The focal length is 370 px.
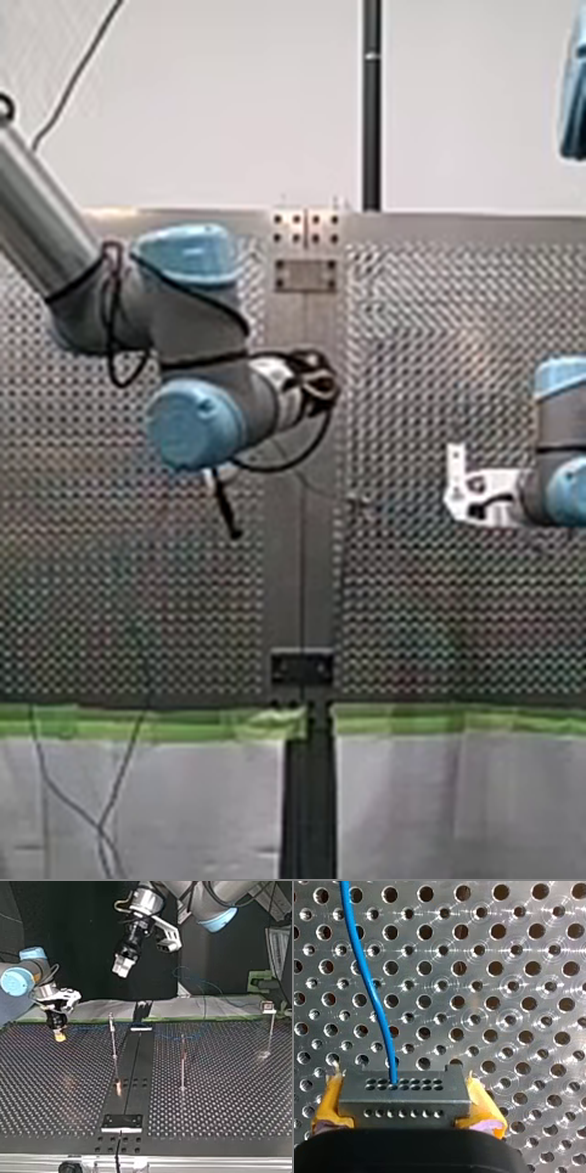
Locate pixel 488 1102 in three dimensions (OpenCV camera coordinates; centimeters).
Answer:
(1.6, 2.5, 12.3)

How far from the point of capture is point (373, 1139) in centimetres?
7.9

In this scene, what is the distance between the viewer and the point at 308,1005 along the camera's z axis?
0.225 metres

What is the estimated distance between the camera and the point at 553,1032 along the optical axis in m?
0.223

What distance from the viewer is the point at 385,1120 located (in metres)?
0.114

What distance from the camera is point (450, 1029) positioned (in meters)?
0.225

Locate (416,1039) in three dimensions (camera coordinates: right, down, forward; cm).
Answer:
(-1.5, 0.8, 22.8)

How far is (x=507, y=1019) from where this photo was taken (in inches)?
8.87

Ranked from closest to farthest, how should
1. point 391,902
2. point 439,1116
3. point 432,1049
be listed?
point 439,1116 < point 391,902 < point 432,1049

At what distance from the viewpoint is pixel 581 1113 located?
236 millimetres

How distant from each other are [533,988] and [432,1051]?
0.229 feet

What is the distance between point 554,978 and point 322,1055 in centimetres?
14.9

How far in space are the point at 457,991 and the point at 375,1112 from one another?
120 mm

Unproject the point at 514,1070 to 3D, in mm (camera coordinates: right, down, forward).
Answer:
(45, 27, 231)

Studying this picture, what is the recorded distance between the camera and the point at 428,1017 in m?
0.224

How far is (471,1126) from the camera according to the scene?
0.115 m

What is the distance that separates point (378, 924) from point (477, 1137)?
15.9 cm

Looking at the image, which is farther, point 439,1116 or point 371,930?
point 371,930

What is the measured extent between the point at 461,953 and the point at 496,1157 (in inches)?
5.96

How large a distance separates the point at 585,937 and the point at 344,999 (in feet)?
0.461

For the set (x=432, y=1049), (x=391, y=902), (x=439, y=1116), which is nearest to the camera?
(x=439, y=1116)

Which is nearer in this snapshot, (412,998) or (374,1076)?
(374,1076)
